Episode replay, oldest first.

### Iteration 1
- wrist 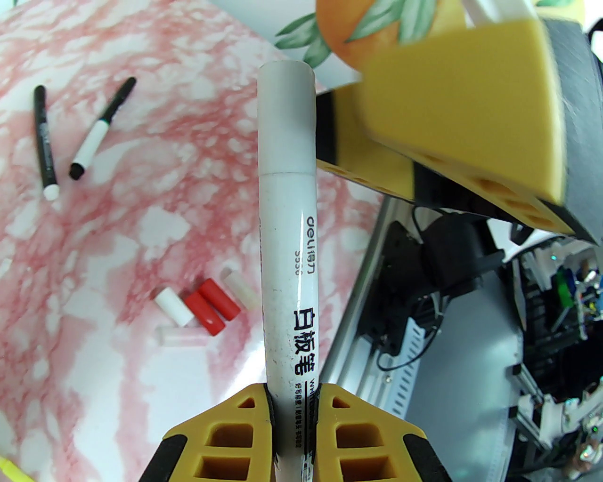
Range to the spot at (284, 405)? Approx. 79 mm.
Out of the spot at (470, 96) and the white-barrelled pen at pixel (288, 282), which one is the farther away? The white-barrelled pen at pixel (288, 282).

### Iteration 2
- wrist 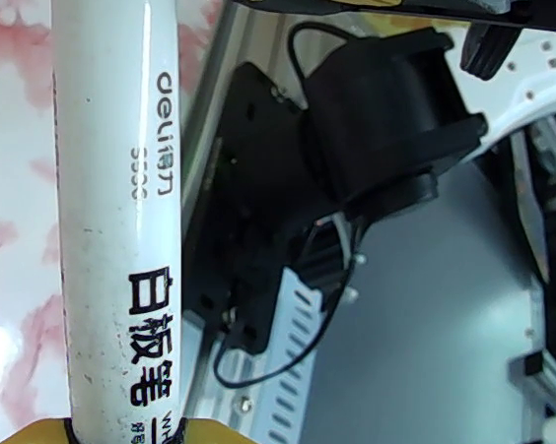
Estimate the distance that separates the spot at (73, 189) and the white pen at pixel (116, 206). Approx. 5 mm.
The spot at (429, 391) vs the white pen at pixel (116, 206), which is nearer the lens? The white pen at pixel (116, 206).
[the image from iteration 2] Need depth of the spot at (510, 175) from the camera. Approx. 798 mm.
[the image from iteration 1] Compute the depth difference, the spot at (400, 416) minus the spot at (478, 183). Approx. 264 mm.

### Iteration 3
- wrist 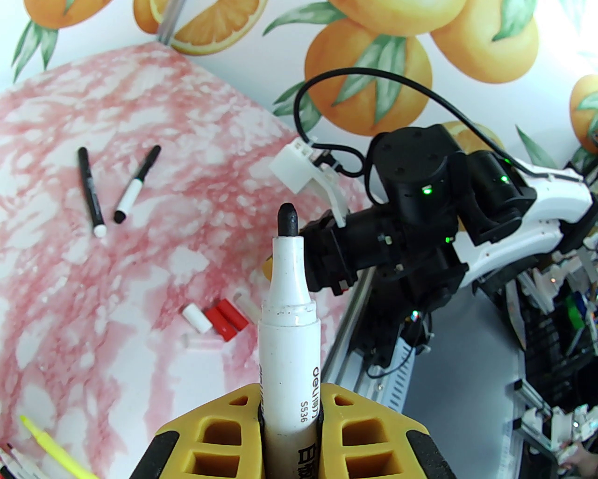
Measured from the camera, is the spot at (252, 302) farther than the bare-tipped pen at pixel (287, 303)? Yes.
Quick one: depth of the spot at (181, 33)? Approx. 640 mm.
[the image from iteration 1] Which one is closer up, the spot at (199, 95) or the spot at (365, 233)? The spot at (199, 95).
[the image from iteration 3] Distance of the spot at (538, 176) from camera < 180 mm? No.

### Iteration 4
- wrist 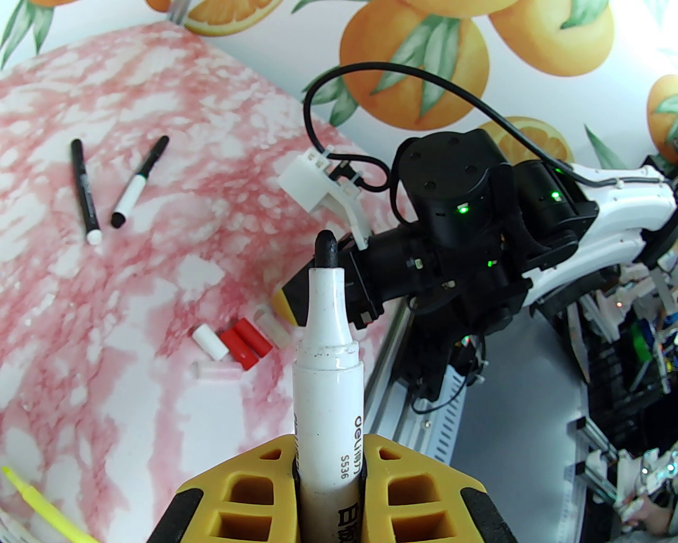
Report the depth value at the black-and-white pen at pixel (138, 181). Approx. 318 mm.
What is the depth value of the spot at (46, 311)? Approx. 219 mm.
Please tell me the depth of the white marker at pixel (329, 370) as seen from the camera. Approx. 65 mm.
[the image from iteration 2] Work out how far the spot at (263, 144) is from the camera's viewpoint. Approx. 380 mm.
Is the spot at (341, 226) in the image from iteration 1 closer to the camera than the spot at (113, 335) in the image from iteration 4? No.
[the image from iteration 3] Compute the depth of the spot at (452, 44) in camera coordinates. Approx. 448 mm.
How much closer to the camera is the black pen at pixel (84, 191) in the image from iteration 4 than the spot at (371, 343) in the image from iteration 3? 126 mm.
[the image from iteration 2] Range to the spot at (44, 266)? Approx. 289 mm.
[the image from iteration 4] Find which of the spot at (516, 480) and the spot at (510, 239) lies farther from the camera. The spot at (516, 480).
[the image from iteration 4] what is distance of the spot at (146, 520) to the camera Approx. 182 mm.
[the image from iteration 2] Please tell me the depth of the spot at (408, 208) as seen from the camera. Approx. 332 mm.
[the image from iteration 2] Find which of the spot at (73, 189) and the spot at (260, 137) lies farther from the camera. The spot at (260, 137).
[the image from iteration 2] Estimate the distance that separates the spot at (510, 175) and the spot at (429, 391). Approx. 372 mm.
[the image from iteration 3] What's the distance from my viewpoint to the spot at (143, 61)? Approx. 544 mm.
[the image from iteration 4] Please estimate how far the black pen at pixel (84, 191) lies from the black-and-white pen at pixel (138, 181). Approx. 61 mm.
